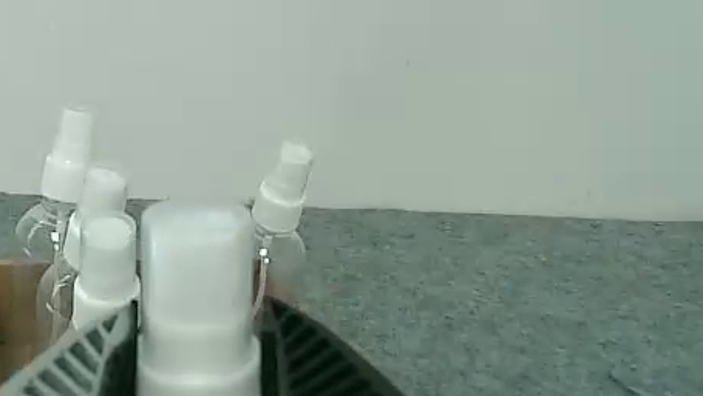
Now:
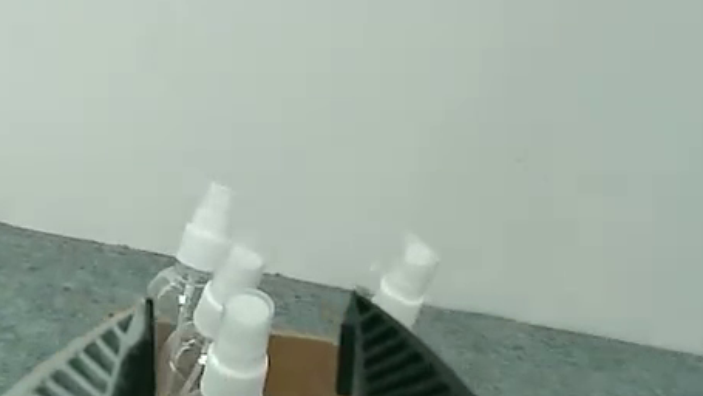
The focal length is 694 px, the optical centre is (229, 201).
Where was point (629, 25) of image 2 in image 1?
out of view
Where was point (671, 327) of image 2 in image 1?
[551, 195]
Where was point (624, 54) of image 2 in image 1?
out of view
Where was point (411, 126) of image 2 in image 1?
[286, 30]
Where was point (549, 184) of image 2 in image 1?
[425, 73]
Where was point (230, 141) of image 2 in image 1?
[103, 68]
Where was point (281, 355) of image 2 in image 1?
hidden
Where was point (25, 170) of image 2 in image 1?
out of view
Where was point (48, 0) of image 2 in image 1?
out of view
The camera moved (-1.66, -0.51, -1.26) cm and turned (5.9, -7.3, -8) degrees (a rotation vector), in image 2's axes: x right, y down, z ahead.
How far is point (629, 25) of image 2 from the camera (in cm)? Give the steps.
Same point in image 1: out of view, so can't triangulate
Depth by eye ~ 46.9 cm
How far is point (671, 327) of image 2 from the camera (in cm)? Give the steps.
Same point in image 1: (551, 195)
Lens distortion: small
Without the rotation = (551, 195) rotated by (-5.9, 7.3, 8) degrees = (661, 324)
Parallax in x = 661 - 671 = -10 px
Pixels from centre = 661 - 229 = 432 px
Depth = (focal length * move right - pixels from centre * move ahead) / parallax = (694 * (-1.66) - 432 * (-1.26)) / (-10) = (-1152.04 - (-544.32)) / (-10) = -607.72 / (-10) = 60.8 cm
